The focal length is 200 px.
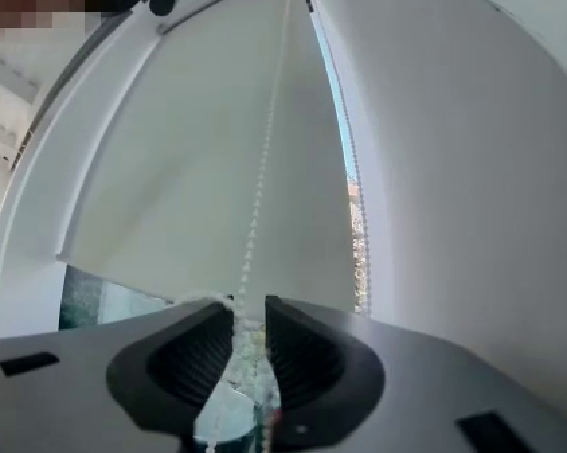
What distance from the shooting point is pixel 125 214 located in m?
0.325

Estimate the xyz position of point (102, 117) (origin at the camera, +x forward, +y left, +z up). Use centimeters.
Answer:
(49.2, 64.5, 37.6)

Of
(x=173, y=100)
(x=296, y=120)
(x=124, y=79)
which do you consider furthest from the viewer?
(x=124, y=79)

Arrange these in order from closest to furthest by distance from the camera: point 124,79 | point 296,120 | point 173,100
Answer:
point 296,120
point 173,100
point 124,79

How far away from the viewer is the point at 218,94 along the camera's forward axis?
33.5 centimetres

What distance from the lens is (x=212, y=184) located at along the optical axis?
0.270 metres

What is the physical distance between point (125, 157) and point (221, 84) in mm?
295

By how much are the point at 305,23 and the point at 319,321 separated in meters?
0.540

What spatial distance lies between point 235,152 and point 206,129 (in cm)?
9.8

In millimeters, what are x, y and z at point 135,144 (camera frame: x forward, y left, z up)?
(388, 358, 192)

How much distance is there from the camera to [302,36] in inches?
12.26

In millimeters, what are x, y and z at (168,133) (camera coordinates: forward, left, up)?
(351, 237, 189)

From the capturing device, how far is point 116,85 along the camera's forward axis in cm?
51.3

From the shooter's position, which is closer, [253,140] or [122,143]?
[253,140]

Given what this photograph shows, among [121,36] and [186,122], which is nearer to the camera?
[186,122]

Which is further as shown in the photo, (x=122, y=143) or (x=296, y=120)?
(x=122, y=143)

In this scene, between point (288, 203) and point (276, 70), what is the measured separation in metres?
0.268

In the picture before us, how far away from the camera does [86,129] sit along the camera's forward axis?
444 millimetres

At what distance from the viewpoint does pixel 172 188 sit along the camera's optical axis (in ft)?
0.989

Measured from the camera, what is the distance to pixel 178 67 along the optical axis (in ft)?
1.434

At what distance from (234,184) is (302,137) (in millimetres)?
112

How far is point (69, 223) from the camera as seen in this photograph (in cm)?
41.6

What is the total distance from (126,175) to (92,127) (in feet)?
1.271
